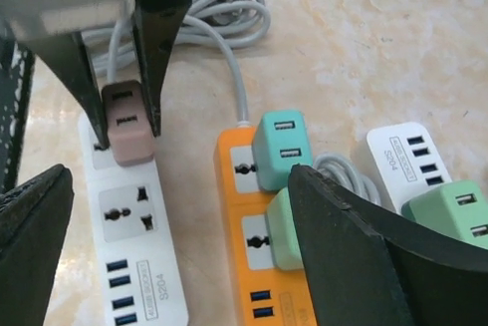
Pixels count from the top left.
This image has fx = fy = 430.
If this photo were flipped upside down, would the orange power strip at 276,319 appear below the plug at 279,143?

no

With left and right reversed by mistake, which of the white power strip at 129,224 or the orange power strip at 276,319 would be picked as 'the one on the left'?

the orange power strip

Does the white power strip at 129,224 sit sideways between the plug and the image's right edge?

no

